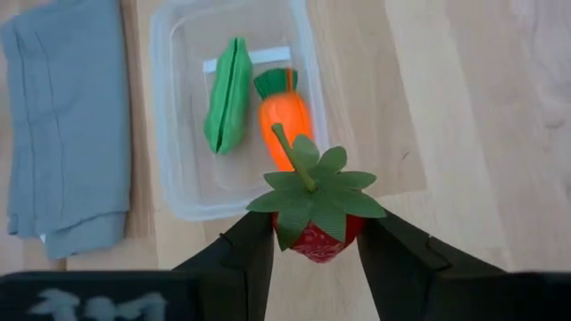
Input: What's the depth to pixel (108, 168)?
(A) 177 mm
(B) 258 mm
(C) 122 mm
(D) 84 mm
Output: B
Input: Depth to pixel (231, 87), please.
(A) 61 mm
(B) 234 mm
(C) 96 mm
(D) 149 mm
Output: B
Input: Let me know how far beyond pixel (407, 297) pixel (449, 48) sits along the viewing direction.
(A) 83 mm
(B) 718 mm
(C) 171 mm
(D) 350 mm
Output: C
